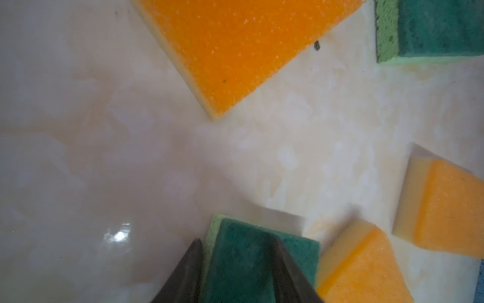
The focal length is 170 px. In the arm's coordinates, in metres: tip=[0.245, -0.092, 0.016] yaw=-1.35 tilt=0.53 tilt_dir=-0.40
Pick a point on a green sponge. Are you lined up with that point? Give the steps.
Green sponge: at (237, 269)
Spot straight below the gripper: (234, 249)
Gap right in the image ≈ -0.002 m
Gap up in the image ≈ -0.004 m
Image right, in the arm's axes = (cos(yaw), sin(yaw)) = (cos(-1.35), sin(-1.35)) = (0.219, -0.976)
Image up, in the arm's axes = (-sin(yaw), cos(yaw)) = (0.976, 0.219)
Move = gap right × image right + gap up × image up = -0.002 × (0.219, -0.976) + (-0.004) × (0.976, 0.219) = (-0.004, 0.001) m
Goal = tip + move = (0.245, -0.092) + (-0.004, 0.001) = (0.241, -0.091) m
Distance to move = √((-0.004)² + 0.001²) = 0.004 m
Lined up (within 0.02 m)? 0.004 < 0.02, so yes
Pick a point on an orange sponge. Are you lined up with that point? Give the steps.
Orange sponge: at (227, 42)
Spot straight below the gripper: (234, 249)
Gap right in the image ≈ -0.005 m
Gap up in the image ≈ 0.100 m
Image right, in the arm's axes = (cos(yaw), sin(yaw)) = (cos(-1.35), sin(-1.35)) = (0.219, -0.976)
Image up, in the arm's axes = (-sin(yaw), cos(yaw)) = (0.976, 0.219)
Move = gap right × image right + gap up × image up = -0.005 × (0.219, -0.976) + 0.100 × (0.976, 0.219) = (0.097, 0.027) m
Goal = tip + move = (0.245, -0.092) + (0.097, 0.027) = (0.342, -0.065) m
Distance to move = √(0.097² + 0.027²) = 0.101 m
Lined up (within 0.02 m)? 0.101 ≥ 0.02, so no
